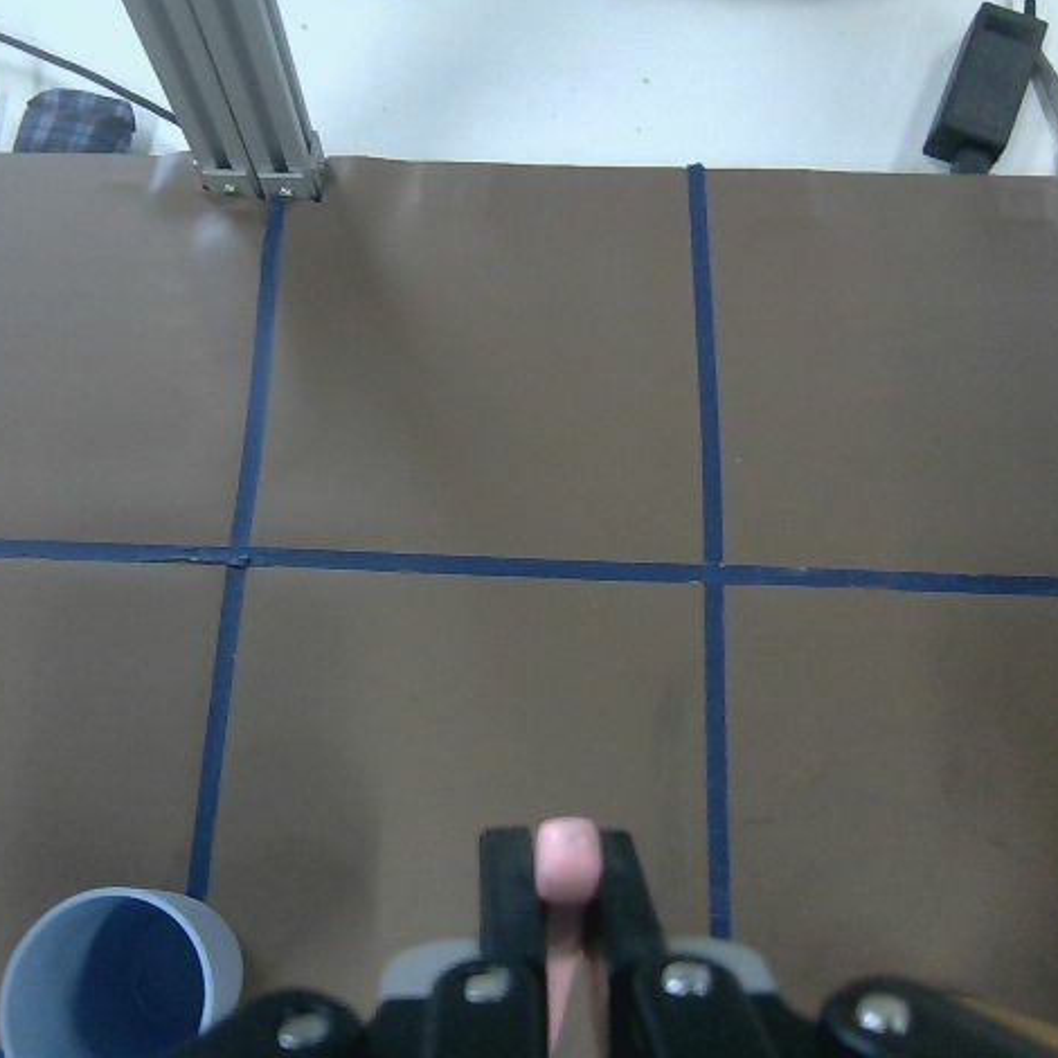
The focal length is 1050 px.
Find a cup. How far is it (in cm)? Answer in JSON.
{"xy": [124, 973], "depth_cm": 46.3}
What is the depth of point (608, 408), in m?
0.554
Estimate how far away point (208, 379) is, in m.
0.565
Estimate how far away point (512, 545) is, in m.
0.534
